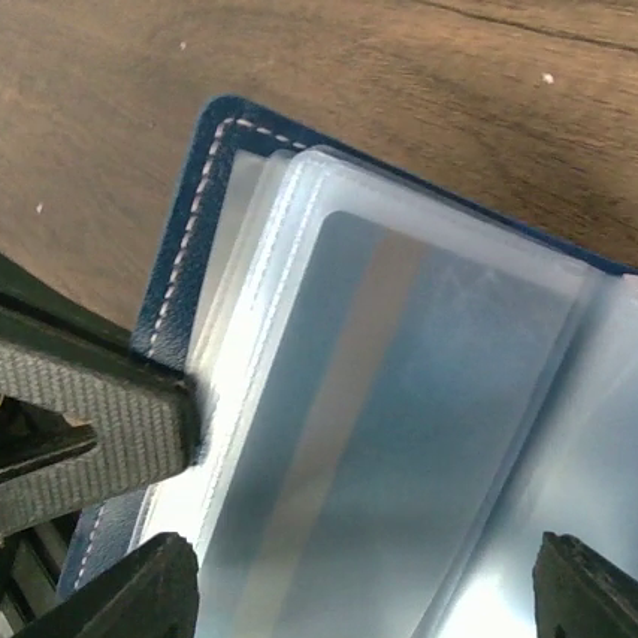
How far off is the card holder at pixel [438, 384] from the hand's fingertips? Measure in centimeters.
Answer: Straight-line range from the fingertips to the card holder at pixel [438, 384]: 3.3cm.
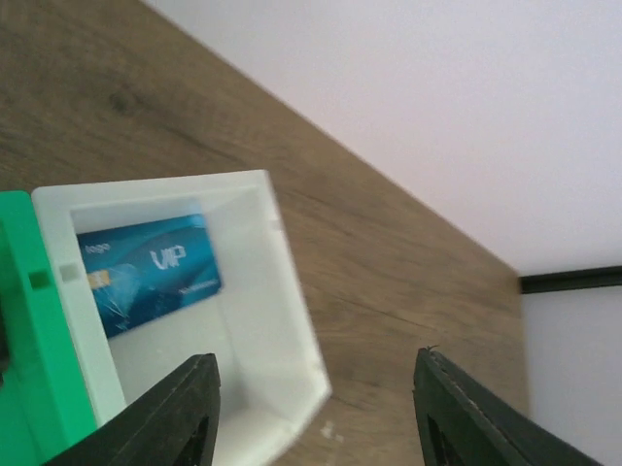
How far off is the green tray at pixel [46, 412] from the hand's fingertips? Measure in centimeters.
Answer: Straight-line range from the fingertips to the green tray at pixel [46, 412]: 13.1cm.
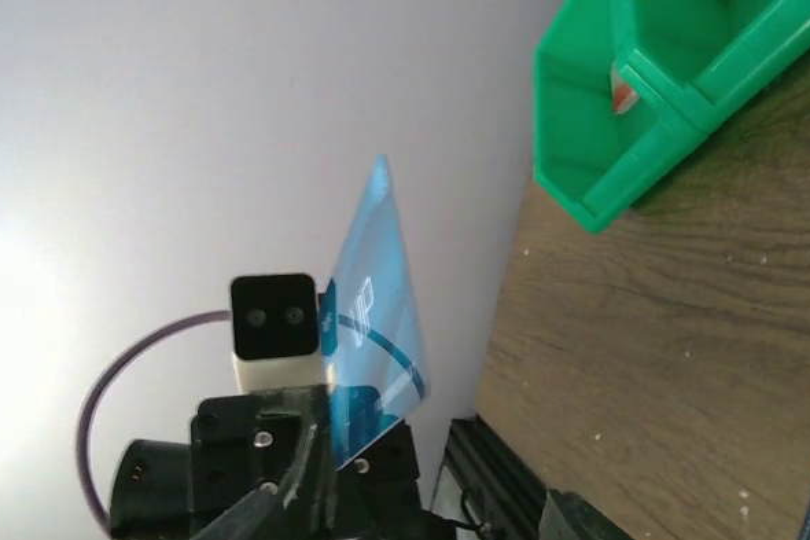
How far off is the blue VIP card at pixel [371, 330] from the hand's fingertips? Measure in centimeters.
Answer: Straight-line range from the fingertips to the blue VIP card at pixel [371, 330]: 4.6cm.
